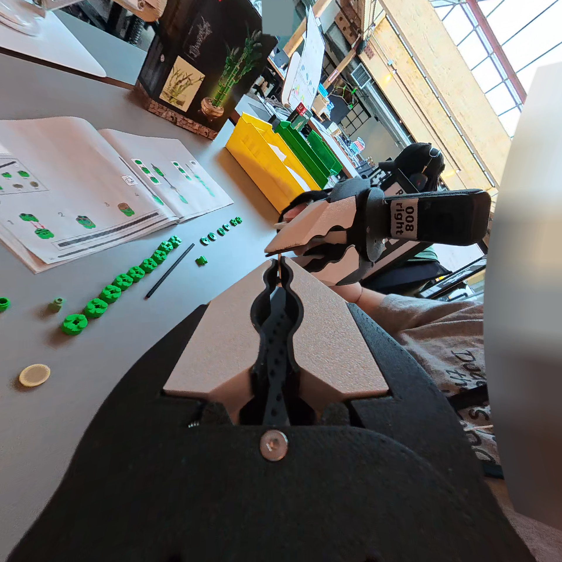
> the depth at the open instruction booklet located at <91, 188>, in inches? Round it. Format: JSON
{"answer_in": 12}
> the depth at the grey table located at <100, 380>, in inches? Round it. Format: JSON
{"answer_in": 8}
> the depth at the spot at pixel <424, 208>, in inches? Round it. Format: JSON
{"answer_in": 8}
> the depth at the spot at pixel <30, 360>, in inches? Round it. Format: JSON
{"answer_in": 7}
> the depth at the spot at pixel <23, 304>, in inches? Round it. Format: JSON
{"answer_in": 8}
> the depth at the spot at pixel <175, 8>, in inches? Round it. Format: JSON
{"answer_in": 16}
